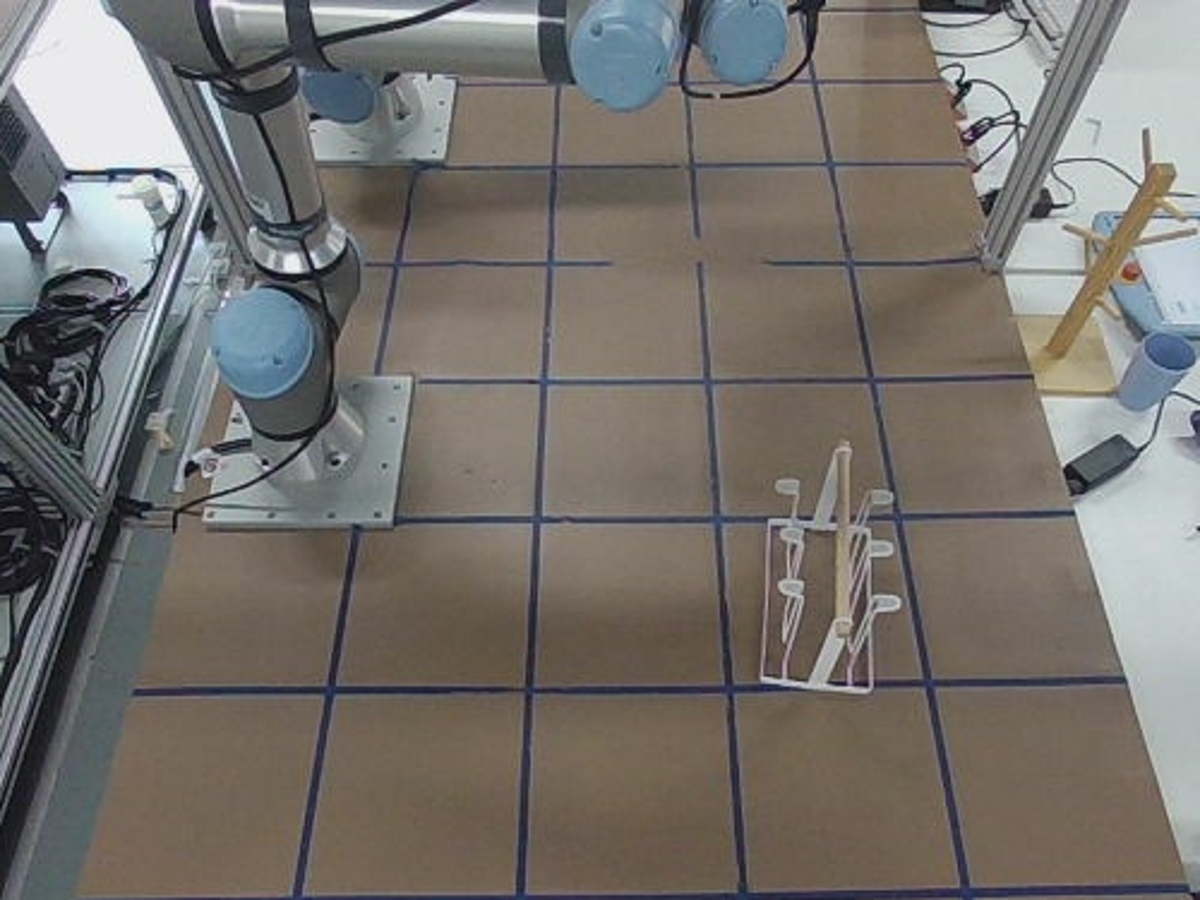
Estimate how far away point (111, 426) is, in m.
2.082
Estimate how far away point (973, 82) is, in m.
1.756
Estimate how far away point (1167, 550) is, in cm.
123.9
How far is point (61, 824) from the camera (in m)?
1.777
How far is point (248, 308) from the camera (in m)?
1.039
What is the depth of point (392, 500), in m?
1.187
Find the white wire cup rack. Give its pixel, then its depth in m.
(814, 613), 1.105 m
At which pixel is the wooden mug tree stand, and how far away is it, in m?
(1076, 346), 1.397 m
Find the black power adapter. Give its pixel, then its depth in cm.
(1117, 452), 130.1 cm
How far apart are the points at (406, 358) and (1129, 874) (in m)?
1.136
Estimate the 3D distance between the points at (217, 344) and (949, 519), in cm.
93.7
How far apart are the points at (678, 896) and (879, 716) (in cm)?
31.5
